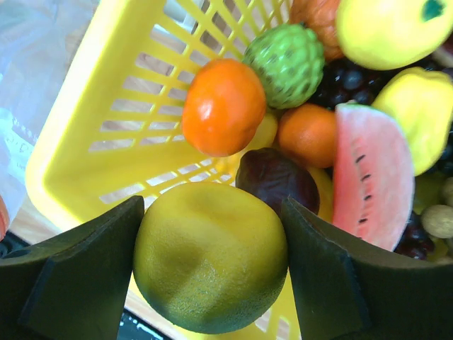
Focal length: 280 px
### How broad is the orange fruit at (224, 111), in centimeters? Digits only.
6.3

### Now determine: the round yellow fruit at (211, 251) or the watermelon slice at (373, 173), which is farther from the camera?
watermelon slice

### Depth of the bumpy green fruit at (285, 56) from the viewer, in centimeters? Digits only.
23.2

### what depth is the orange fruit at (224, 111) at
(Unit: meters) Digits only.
0.205

